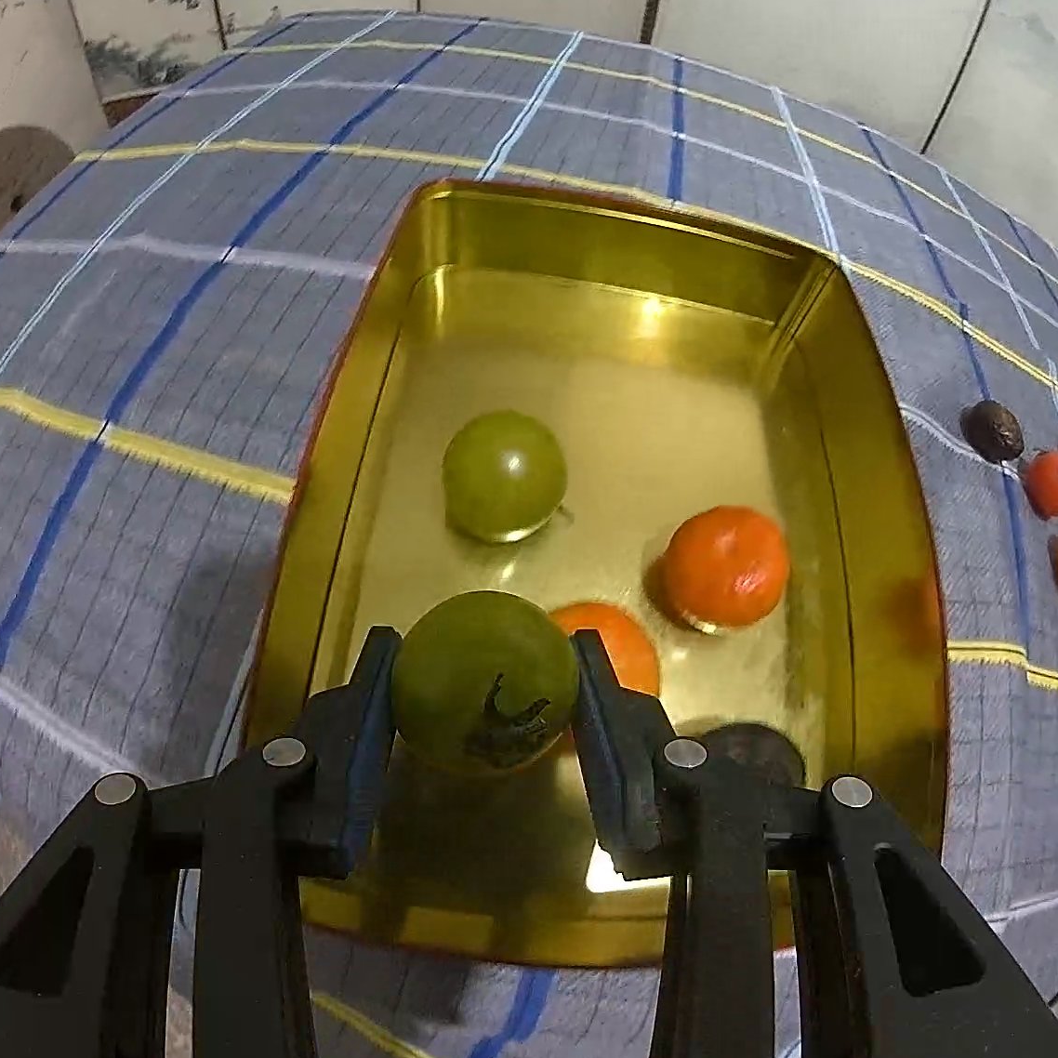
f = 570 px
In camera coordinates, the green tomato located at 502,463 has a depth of 0.16 m.
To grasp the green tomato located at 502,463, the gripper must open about 0.03 m.
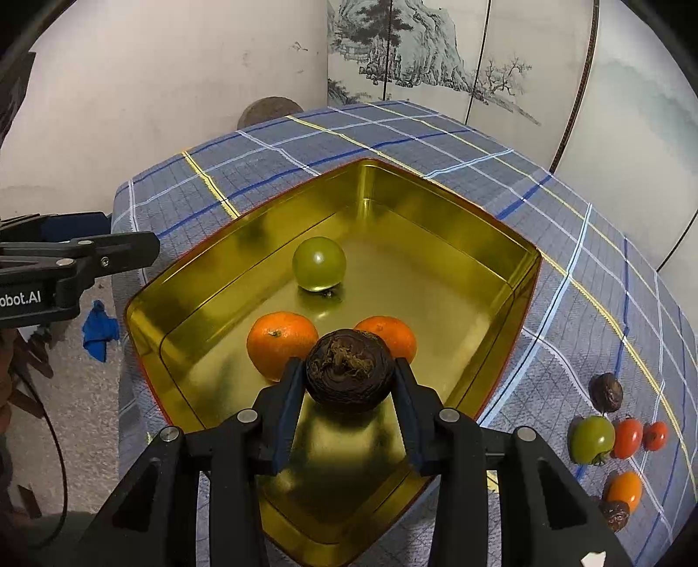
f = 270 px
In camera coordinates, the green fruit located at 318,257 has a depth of 0.17 m.
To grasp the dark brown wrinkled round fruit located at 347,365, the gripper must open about 0.04 m.
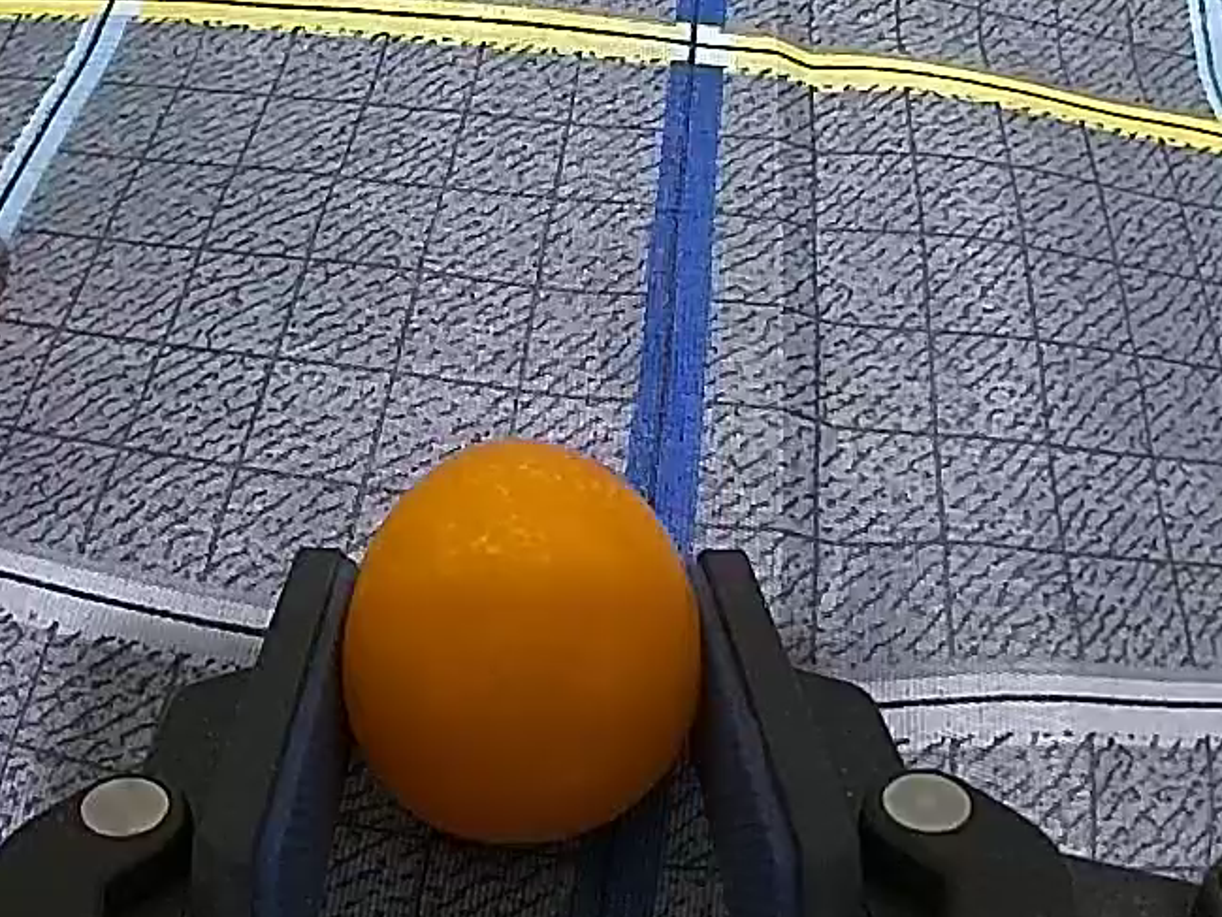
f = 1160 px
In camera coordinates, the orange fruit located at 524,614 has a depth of 0.09 m.
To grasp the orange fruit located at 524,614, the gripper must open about 0.03 m.
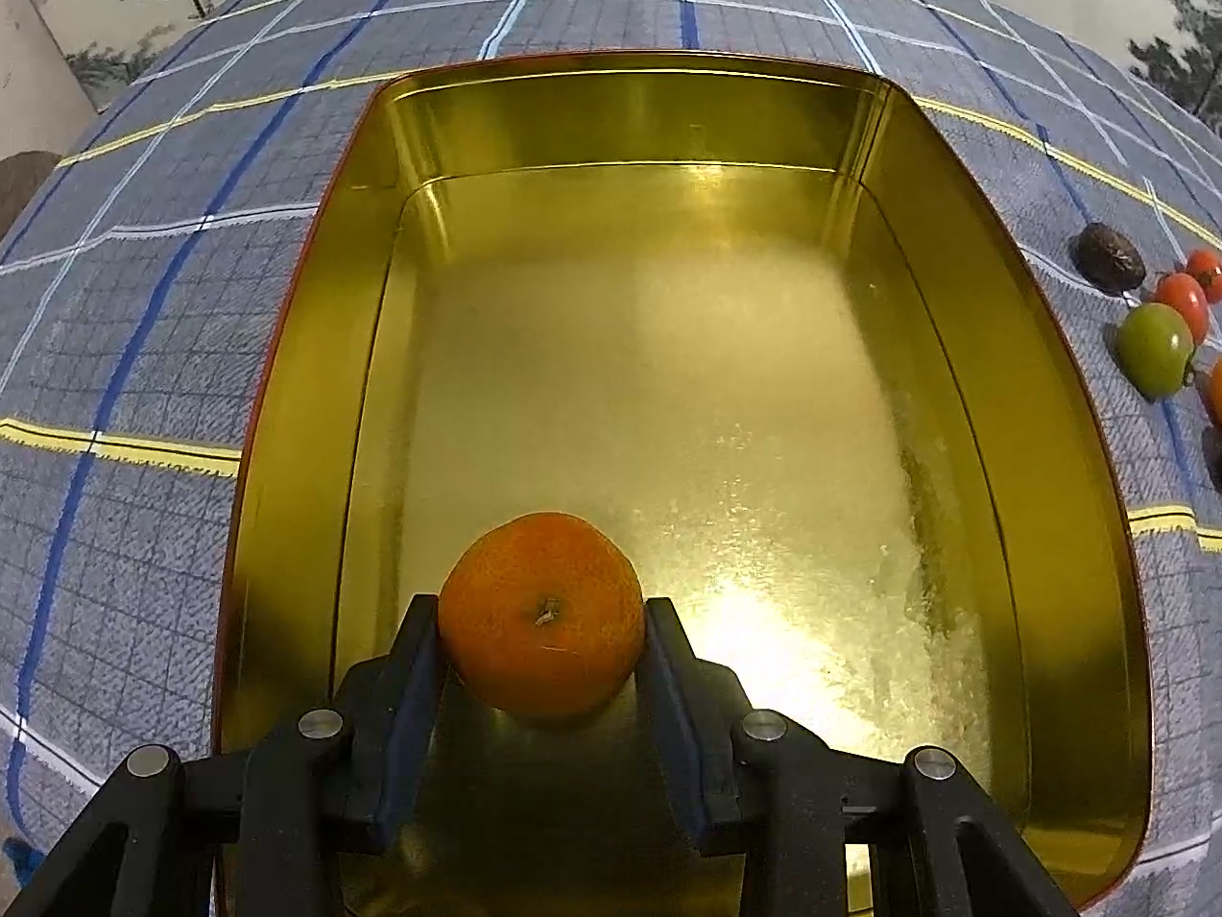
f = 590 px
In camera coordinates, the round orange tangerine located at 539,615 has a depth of 0.10 m.
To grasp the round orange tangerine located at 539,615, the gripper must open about 0.04 m.
